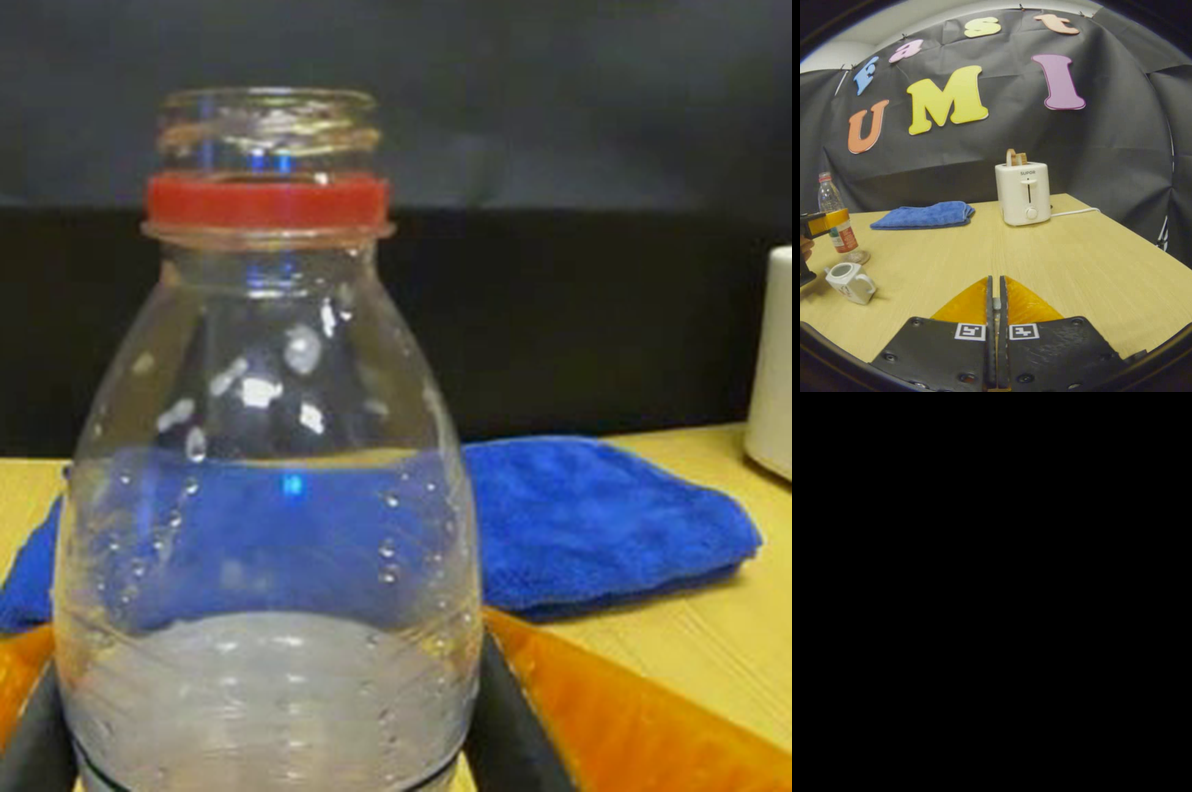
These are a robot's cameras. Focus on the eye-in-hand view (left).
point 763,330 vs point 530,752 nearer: point 530,752
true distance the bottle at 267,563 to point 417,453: 0.9 in
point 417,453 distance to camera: 4.2 in
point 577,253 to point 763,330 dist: 5.1 in
